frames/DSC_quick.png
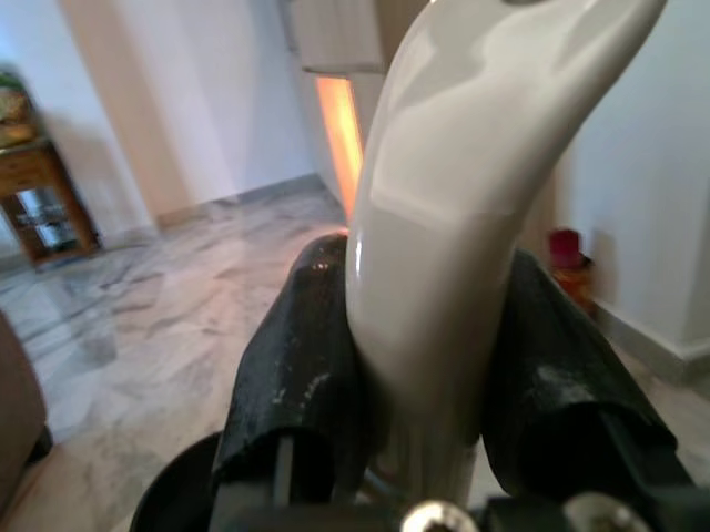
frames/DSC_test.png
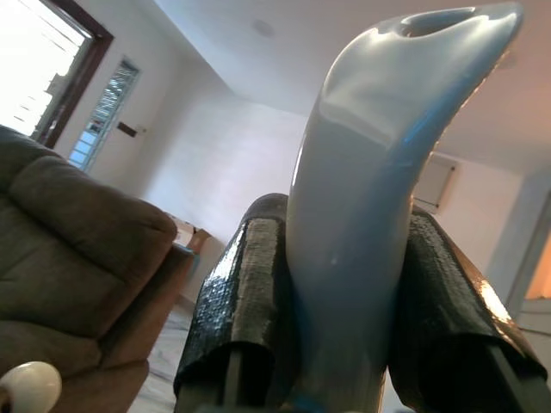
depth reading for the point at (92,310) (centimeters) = 91.5
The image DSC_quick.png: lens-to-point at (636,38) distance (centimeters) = 7.8
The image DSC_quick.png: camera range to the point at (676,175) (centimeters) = 87.2
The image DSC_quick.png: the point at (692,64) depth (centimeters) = 80.7
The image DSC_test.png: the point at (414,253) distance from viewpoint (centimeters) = 6.3
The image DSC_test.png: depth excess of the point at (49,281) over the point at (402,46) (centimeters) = 87.1
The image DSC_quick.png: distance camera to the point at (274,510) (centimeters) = 9.1
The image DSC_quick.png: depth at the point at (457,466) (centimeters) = 7.3
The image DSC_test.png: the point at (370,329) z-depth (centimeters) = 6.3
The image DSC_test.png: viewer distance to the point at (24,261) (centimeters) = 97.5
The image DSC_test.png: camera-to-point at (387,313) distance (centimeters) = 6.2
